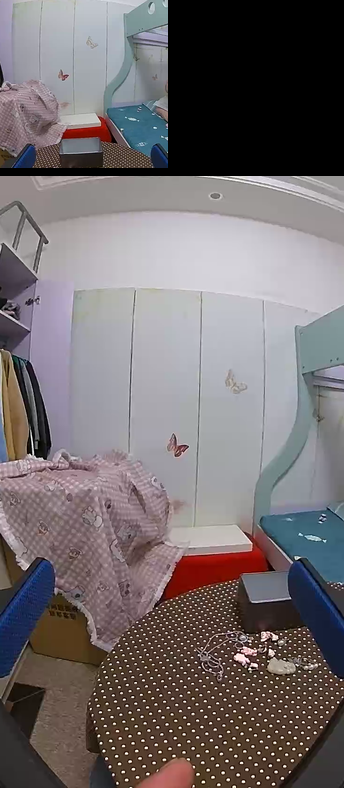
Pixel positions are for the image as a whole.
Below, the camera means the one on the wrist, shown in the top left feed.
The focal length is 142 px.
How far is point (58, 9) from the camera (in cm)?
135.7
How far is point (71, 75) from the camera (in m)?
1.630
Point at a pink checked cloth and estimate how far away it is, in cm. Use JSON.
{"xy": [17, 114], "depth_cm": 88.3}
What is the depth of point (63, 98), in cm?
169.6
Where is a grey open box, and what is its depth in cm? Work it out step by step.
Position in the image: (81, 155)
Endpoints: (59, 154), (103, 152)
Size in pixels = √((103 - 59)² + (154 - 152)²) = 44 px
Physical size ≈ 13.9 cm
Distance = focal length × physical size / size in pixels = 142 × 13.9 / 44 = 44.9 cm
